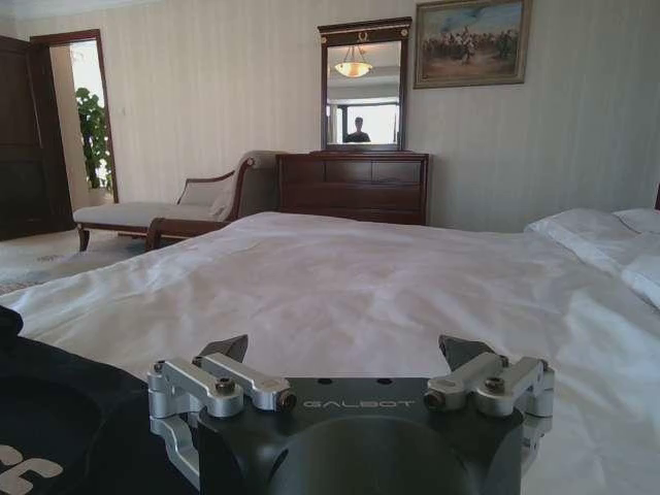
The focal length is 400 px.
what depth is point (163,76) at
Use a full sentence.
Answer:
Point (163,76) has a depth from the camera of 387.3 cm.
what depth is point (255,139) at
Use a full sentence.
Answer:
Point (255,139) has a depth from the camera of 370.9 cm.
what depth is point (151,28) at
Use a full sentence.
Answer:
Point (151,28) has a depth from the camera of 380.5 cm.
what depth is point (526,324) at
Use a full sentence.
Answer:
Point (526,324) has a depth from the camera of 58.7 cm.
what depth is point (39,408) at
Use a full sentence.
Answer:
Point (39,408) has a depth from the camera of 38.1 cm.
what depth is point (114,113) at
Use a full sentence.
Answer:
Point (114,113) has a depth from the camera of 415.2 cm.
